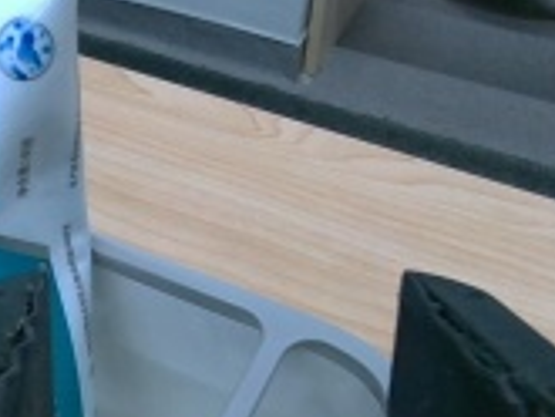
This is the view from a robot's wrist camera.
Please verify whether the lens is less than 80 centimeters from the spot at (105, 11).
no
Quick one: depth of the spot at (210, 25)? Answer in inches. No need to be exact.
60 inches
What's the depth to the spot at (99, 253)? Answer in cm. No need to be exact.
19 centimeters
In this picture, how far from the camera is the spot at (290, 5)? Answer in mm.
1447 millimeters
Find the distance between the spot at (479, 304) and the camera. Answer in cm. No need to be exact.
9 centimeters
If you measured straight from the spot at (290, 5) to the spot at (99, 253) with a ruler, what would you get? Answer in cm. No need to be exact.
132 centimeters
